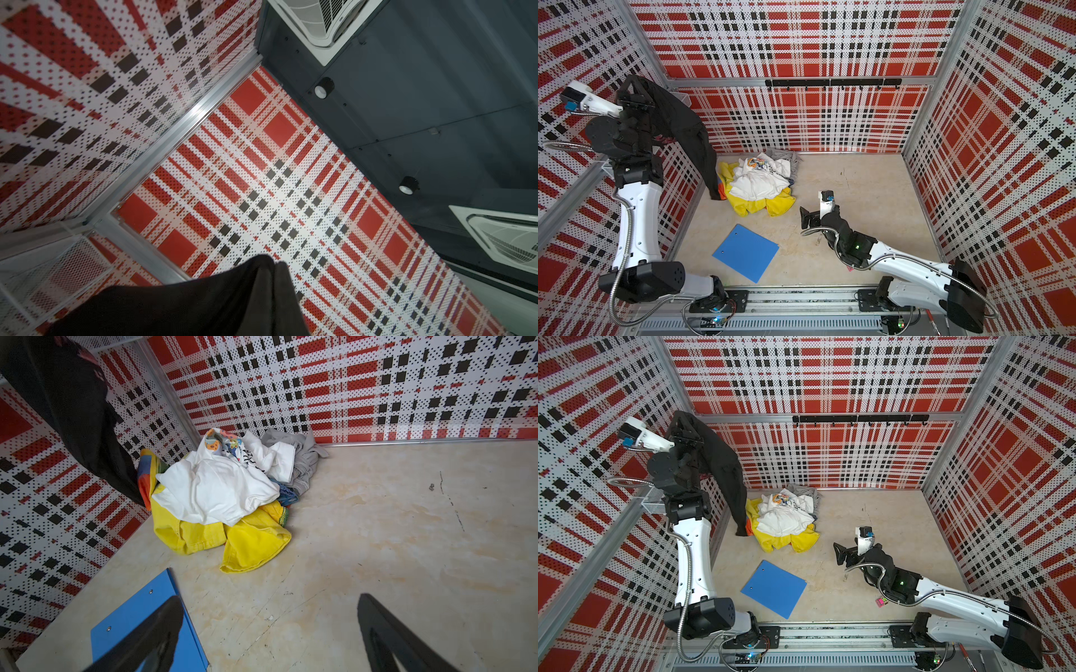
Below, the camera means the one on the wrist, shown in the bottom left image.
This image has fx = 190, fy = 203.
In the pointing direction, the distance still to close between the jaws and the blue folder located at (130,616) is seventeen centimetres.
The distance separating the white printed shirt located at (221,487) from the fingertips is thirty-one centimetres.
In the plane perpendicular to the gripper's axis, the tool must move to align with the blue folder located at (130,616) by twenty-seven centimetres to the left and twenty-seven centimetres down.
